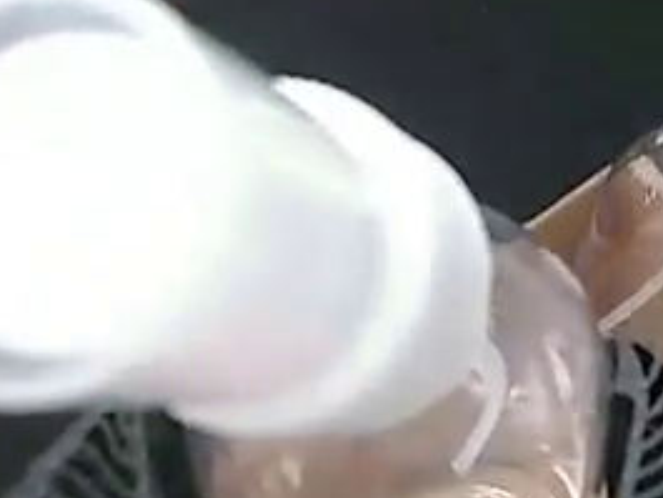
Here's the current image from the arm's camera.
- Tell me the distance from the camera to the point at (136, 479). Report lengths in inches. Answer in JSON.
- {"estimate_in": 4.0}
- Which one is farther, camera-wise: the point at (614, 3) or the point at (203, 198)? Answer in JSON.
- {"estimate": "point at (614, 3)"}
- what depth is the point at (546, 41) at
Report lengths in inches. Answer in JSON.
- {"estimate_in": 14.1}
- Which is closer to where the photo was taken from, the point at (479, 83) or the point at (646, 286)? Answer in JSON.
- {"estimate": "point at (646, 286)"}
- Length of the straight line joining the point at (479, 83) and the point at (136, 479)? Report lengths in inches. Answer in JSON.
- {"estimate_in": 10.3}
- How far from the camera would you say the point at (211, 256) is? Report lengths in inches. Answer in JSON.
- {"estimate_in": 2.6}
